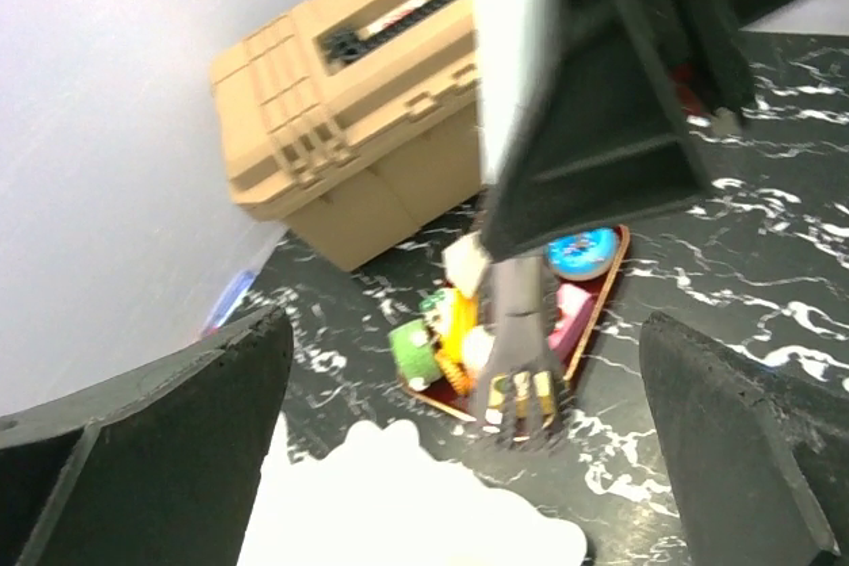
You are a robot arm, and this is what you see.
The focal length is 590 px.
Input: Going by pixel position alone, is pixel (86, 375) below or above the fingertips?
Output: below
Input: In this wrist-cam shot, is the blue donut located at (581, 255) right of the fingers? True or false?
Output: true
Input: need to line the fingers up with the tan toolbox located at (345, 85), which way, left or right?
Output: left
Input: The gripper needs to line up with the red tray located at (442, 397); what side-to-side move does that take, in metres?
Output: left 0.027 metres
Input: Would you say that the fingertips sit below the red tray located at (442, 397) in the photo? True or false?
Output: false
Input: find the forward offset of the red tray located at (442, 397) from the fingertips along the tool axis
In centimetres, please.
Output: about 16.5 centimetres
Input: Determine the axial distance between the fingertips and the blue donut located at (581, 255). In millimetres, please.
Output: about 276 millimetres
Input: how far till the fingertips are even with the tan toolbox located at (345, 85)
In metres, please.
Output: about 0.366 metres
